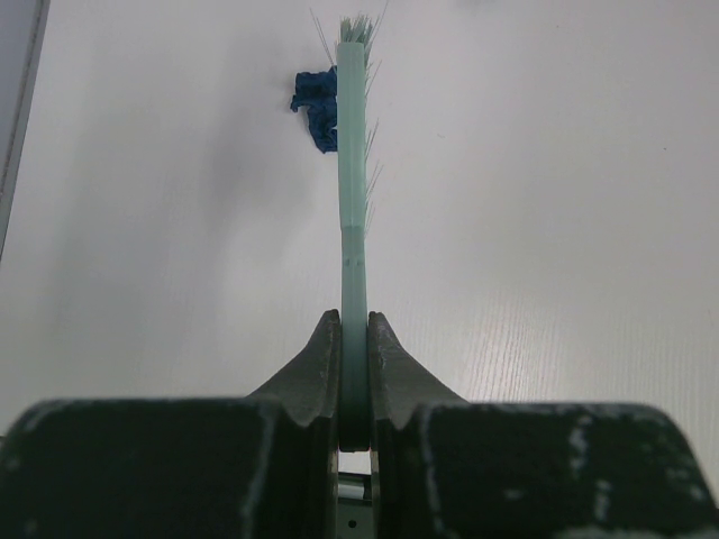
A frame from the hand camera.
[INFO] the spot at pixel (282,275) depth value: 36 cm
[INFO] the spot at pixel (354,394) vs the spot at pixel (189,165) nearer: The spot at pixel (354,394)
[INFO] distance from camera to the spot at pixel (557,20): 39 cm
[INFO] distance from camera to the spot at pixel (590,115): 38 cm
[INFO] the spot at pixel (81,310) depth estimate: 35 cm
